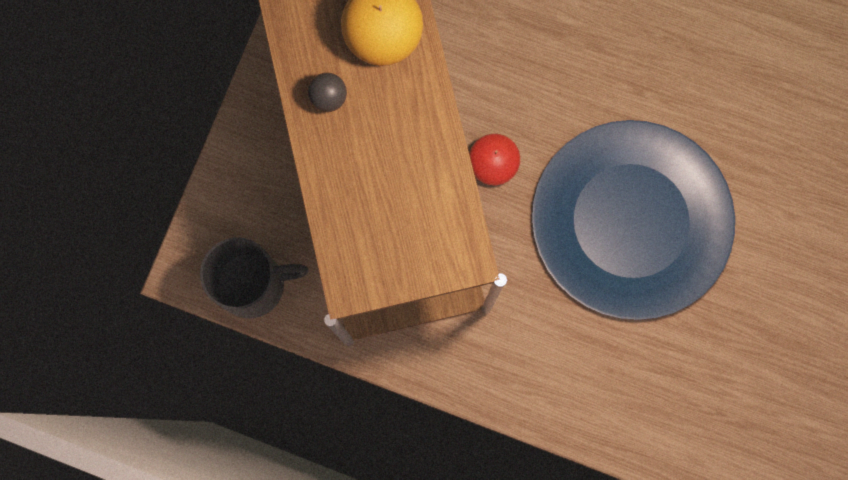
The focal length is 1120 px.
distance from camera to the plate at 633,219: 1.40 meters
distance from camera to the ball at 327,92: 1.11 meters
distance from camera to the spot at 382,397: 2.20 meters
distance from camera to the mug at 245,277: 1.39 meters
distance from camera to the spot at 558,253: 1.38 meters
